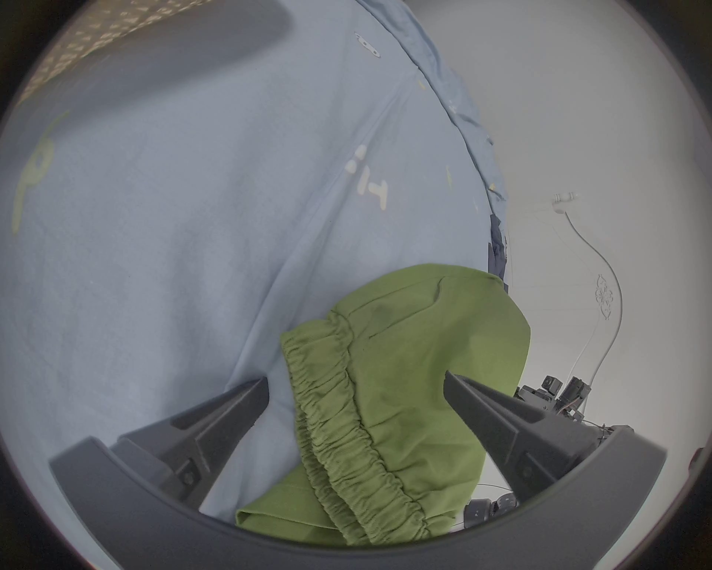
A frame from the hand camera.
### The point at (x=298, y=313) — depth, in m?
Approx. 0.088m

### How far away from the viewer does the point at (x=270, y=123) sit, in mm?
Approx. 76mm

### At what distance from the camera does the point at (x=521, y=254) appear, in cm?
Approx. 90.3cm

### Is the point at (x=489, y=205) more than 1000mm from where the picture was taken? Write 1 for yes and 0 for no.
0

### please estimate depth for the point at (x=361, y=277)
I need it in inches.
Approx. 4.6in

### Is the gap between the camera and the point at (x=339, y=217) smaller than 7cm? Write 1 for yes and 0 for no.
0

